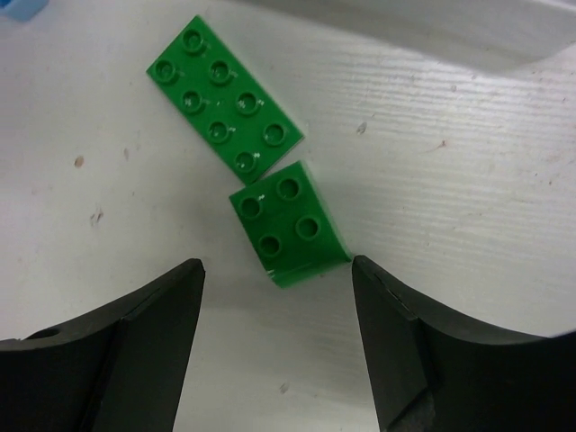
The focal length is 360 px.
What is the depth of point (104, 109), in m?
0.158
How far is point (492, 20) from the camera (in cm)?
13.0
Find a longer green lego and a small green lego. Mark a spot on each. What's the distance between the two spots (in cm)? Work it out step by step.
Longer green lego: at (223, 106), depth ≈ 14.3 cm
Small green lego: at (288, 223), depth ≈ 14.3 cm
Gap across the image ≈ 5.4 cm
Depth gap = 14.3 - 14.3 = 0.0 cm
Distance = sqrt(gap across the image^2 + depth gap^2) = sqrt(5.4^2 + 0.0^2) = 5.4 cm
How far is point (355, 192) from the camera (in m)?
0.149
